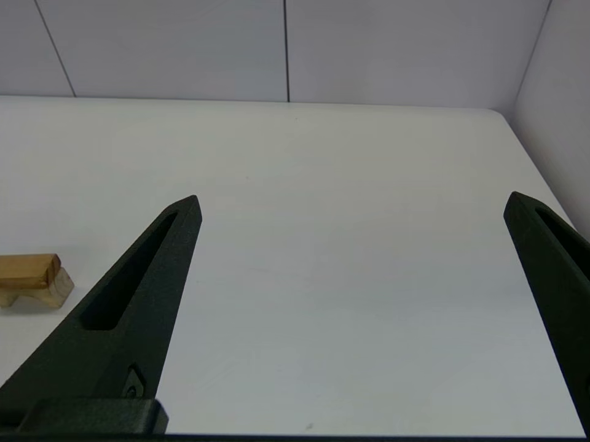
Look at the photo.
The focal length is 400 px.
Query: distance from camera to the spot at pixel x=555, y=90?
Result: Maybe 0.539 meters.
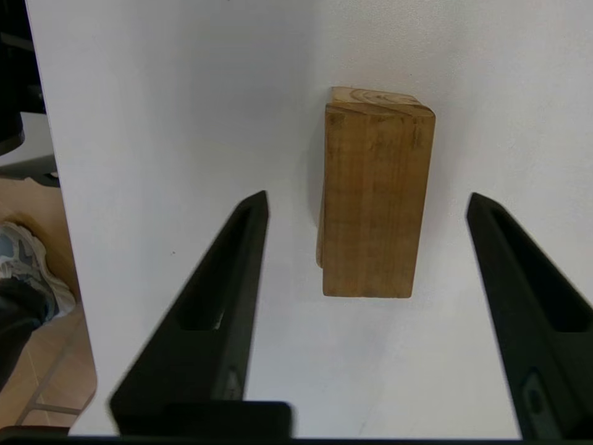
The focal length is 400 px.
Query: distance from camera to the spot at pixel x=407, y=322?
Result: Maybe 0.267 meters.
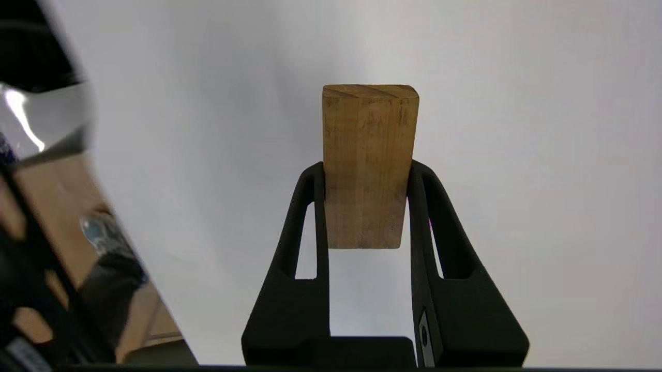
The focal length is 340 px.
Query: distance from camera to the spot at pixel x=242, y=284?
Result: Maybe 0.336 meters.
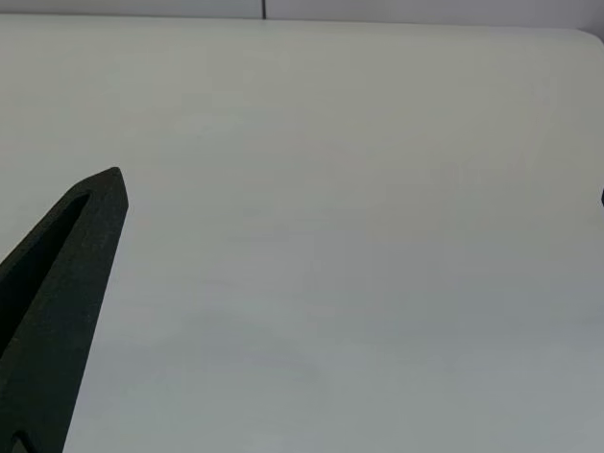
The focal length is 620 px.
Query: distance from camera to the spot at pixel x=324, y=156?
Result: Maybe 0.518 meters.
